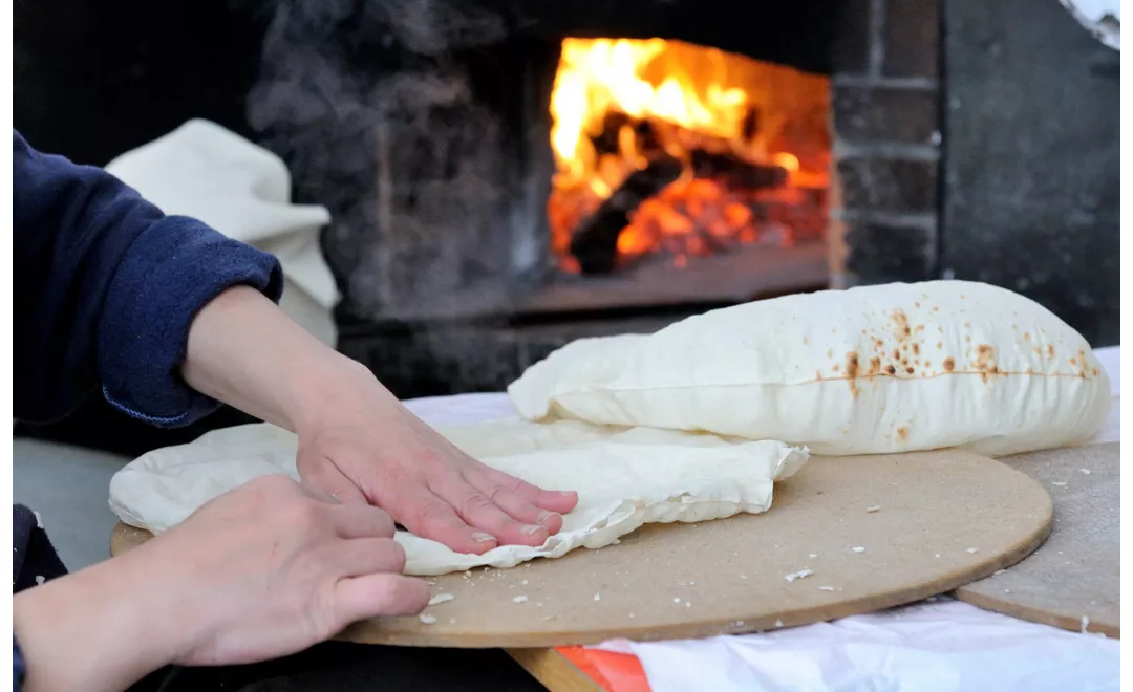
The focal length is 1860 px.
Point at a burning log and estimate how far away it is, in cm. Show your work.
Position in the image: (618, 215)
Opposite edges: (578, 263), (668, 156)
Apparent span = √((668 - 578)² + (263 - 156)²) = 140 px
Actual span ≈ 19.1 cm
Depth = focal length × actual span / apparent span = 1860 × 19.1 / 140 = 253.8 cm
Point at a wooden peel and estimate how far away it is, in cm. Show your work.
Position in the image: (750, 560)
Opposite edges: (111, 546), (1049, 505)
Apparent span = √((1049 - 111)² + (546 - 505)²) = 939 px
Actual span ≈ 54.0 cm
Depth = focal length × actual span / apparent span = 1860 × 54.0 / 939 = 107.0 cm
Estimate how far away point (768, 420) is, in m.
1.255
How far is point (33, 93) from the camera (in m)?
2.054
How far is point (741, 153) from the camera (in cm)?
257.2
